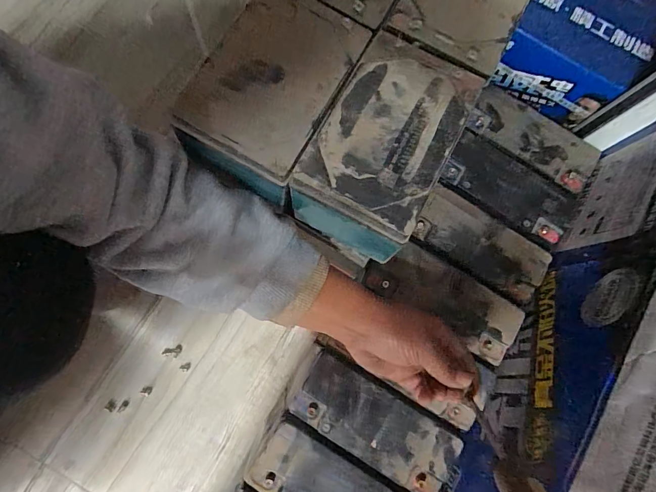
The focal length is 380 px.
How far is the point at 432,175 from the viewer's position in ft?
0.904

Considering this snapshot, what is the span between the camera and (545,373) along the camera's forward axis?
348mm

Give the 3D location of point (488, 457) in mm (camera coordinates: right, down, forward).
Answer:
(169, 223, 397)

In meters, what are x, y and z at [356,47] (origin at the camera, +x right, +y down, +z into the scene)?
(0.022, -0.159, 0.303)

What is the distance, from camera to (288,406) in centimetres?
38.8

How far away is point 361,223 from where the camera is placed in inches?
11.10

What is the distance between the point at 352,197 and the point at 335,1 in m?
0.172

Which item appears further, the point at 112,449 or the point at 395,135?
the point at 112,449

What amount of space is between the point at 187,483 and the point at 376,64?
21.80 inches

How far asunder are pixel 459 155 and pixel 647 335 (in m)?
0.260

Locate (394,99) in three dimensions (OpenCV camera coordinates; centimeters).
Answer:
(5.1, -11.2, 29.1)

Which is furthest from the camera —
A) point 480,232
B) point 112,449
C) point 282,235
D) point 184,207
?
point 112,449

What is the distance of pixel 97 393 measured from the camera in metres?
0.521

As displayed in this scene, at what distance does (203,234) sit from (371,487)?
29.4 centimetres

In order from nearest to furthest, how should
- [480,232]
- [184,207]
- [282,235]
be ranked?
[184,207] → [282,235] → [480,232]

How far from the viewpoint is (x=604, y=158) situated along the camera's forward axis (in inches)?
18.46

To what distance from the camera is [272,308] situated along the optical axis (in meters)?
0.328

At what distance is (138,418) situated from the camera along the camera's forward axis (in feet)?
1.691

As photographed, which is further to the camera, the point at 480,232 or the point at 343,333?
the point at 480,232

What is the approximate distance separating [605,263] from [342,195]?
274 mm

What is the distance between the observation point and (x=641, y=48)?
463mm

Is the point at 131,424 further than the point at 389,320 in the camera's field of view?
Yes

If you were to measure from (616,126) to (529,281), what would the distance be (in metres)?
0.209
